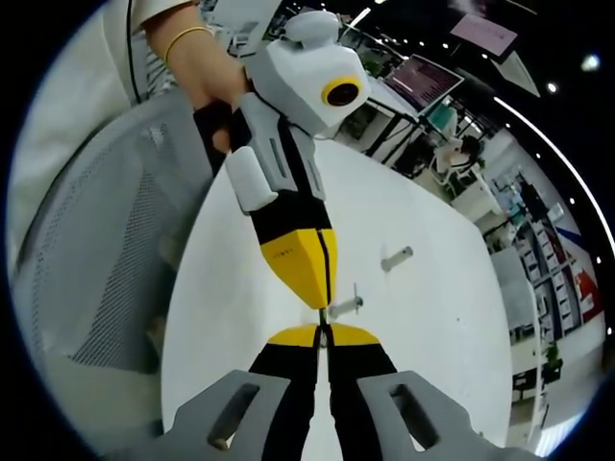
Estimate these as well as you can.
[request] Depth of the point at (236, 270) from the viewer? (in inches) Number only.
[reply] 9.6
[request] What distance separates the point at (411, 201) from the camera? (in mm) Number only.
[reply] 567
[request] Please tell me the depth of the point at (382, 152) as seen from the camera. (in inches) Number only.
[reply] 78.3
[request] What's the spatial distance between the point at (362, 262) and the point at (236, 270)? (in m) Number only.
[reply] 0.209
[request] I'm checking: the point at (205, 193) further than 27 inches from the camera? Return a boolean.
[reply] false
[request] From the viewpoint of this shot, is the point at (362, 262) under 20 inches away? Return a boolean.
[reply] true
